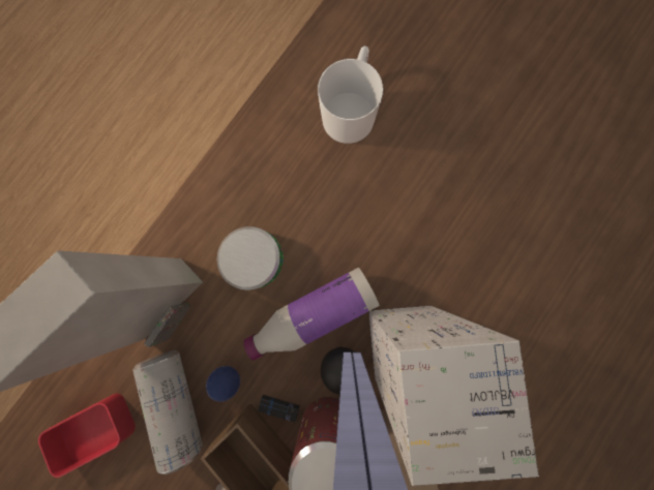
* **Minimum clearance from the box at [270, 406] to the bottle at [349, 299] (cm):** 6
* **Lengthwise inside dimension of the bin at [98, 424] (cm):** 9
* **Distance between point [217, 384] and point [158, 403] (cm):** 7
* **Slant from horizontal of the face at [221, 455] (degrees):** 90
